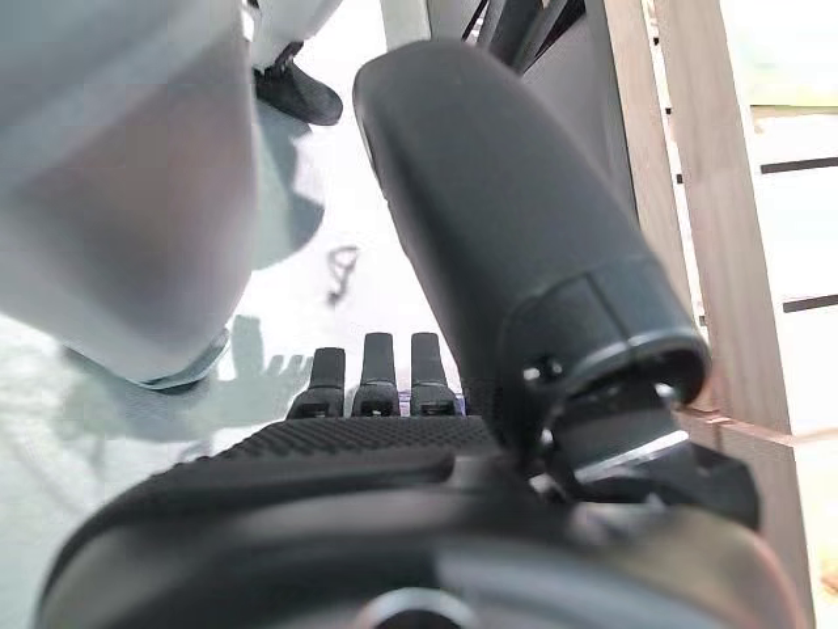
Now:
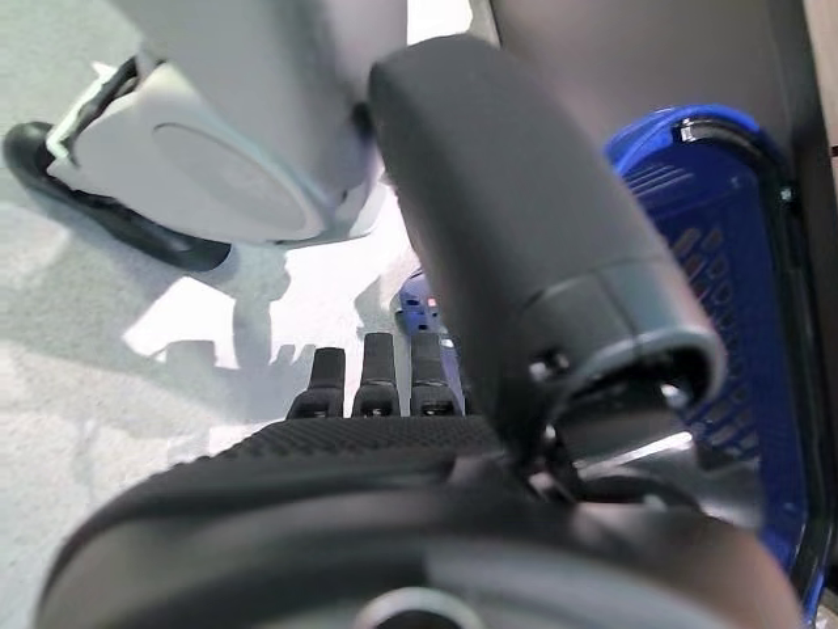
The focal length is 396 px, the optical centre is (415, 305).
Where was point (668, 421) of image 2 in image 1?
on the gripper
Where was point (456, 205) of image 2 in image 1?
on the gripper
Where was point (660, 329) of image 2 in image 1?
on the gripper
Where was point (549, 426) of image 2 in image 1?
on the gripper
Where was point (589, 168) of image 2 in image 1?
on the gripper
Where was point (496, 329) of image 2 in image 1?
on the gripper
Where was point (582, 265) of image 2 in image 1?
on the gripper
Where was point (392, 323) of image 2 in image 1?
hidden
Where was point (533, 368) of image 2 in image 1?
on the gripper
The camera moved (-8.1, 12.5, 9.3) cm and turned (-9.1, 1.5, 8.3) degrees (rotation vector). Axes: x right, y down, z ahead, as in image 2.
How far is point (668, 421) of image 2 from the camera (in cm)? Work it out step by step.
Match in image 1: it moves with the camera, so can't triangulate
Depth by eye ≈ 5.5 cm
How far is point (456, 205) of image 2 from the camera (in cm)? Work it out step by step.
Match in image 1: it moves with the camera, so can't triangulate
Depth by eye ≈ 6.5 cm
